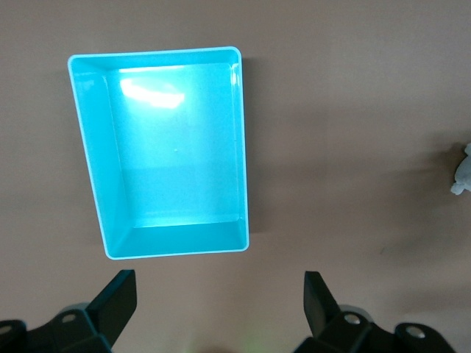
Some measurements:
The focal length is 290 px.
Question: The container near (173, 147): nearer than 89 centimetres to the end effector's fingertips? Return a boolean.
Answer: true

